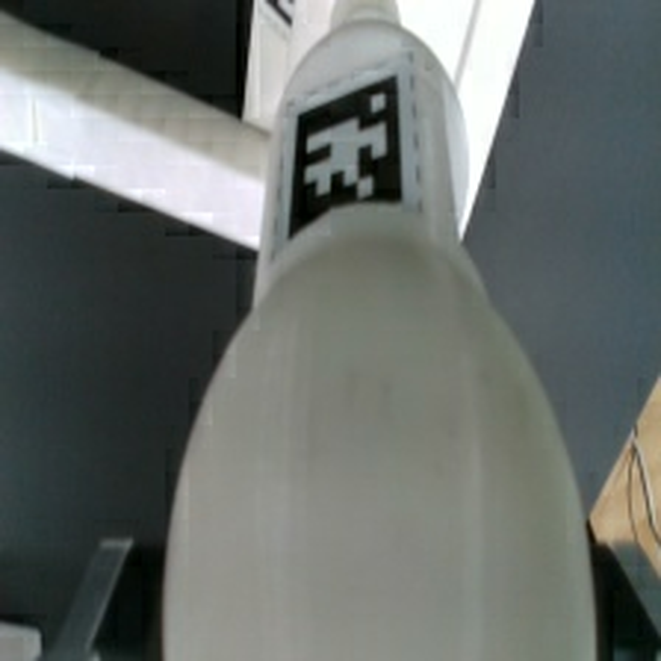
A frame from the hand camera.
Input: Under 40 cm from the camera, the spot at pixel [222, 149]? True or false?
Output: True
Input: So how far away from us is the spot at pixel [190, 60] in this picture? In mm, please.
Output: 218 mm
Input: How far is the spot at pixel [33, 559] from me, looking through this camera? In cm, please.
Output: 32.4 cm
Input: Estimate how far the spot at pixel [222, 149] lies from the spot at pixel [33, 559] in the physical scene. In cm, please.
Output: 23.9 cm
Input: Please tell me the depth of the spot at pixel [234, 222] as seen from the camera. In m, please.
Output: 0.209 m
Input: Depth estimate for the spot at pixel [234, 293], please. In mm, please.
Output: 260 mm
